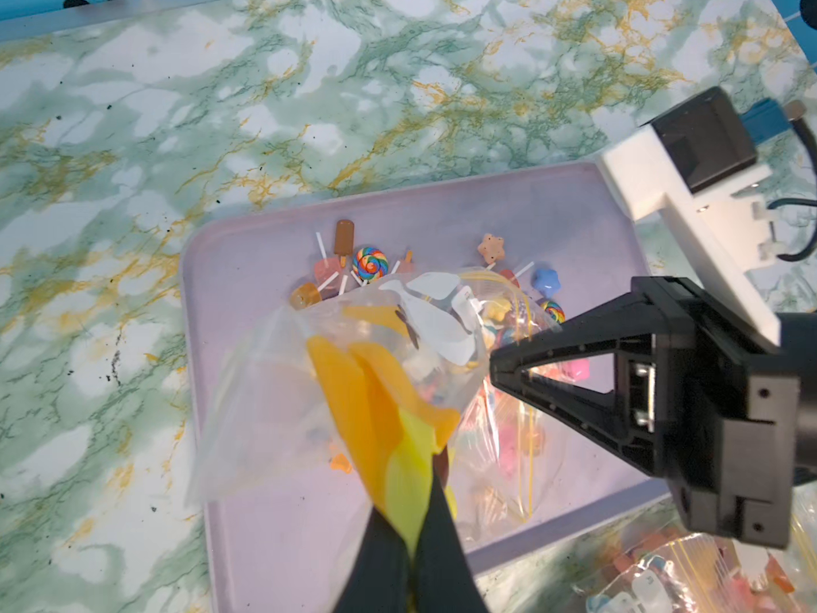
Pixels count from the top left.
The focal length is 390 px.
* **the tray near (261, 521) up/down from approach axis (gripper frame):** down: 18.7 cm
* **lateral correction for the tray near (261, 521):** left
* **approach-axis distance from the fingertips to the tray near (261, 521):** 9.4 cm
